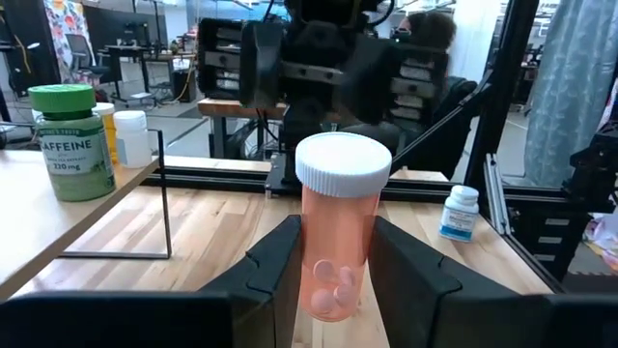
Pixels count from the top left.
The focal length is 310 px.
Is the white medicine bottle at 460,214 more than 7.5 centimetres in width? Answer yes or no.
no

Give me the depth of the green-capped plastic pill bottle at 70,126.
around 26.4 centimetres

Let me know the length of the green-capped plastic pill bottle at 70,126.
around 10.0 centimetres

